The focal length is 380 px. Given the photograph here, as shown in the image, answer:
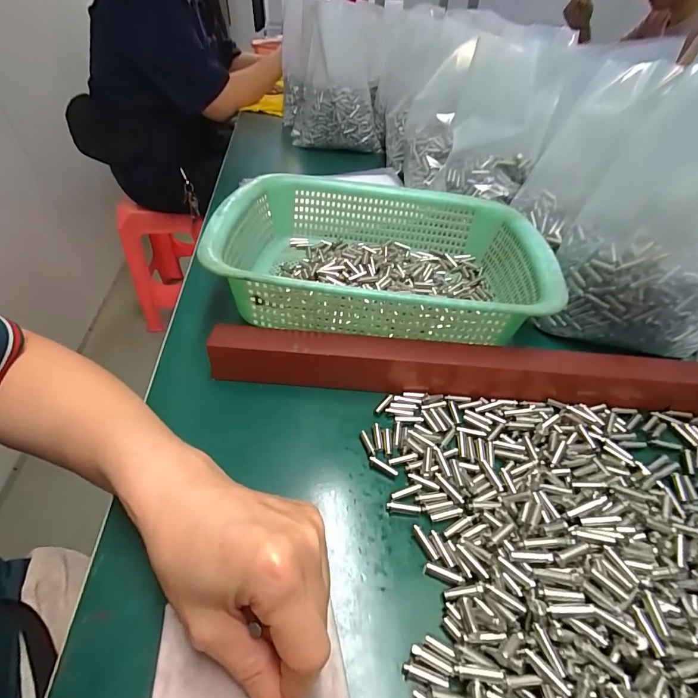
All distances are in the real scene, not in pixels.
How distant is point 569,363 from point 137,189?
1.236 meters

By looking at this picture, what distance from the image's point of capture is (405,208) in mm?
440

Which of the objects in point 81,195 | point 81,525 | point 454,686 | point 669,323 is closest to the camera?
point 454,686

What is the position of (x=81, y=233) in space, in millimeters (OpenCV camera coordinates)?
(-1000, -434, 1418)

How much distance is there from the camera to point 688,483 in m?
0.255

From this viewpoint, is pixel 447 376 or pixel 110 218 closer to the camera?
pixel 447 376

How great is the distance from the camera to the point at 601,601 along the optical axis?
18.5 centimetres

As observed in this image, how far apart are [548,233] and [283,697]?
0.421 metres

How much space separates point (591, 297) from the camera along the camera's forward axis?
1.069 feet

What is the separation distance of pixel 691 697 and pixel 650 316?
0.818ft

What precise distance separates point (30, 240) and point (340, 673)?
189.0 cm

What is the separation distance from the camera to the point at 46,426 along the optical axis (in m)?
0.228

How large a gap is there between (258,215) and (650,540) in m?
0.422

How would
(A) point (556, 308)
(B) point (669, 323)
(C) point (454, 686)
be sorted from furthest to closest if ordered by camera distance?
(B) point (669, 323) > (A) point (556, 308) > (C) point (454, 686)

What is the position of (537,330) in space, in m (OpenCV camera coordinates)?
(0.187, -0.019, 0.377)

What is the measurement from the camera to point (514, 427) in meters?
0.281

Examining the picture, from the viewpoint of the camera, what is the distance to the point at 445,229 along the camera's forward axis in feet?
1.469

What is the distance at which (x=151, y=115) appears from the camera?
39.68 inches

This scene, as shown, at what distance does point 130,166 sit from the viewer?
105.2cm

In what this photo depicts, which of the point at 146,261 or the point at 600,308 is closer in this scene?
the point at 600,308

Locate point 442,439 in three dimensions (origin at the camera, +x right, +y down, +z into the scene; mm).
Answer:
(67, 64, 269)

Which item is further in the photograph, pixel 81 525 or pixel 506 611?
pixel 81 525

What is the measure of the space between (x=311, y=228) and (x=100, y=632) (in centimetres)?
40.2
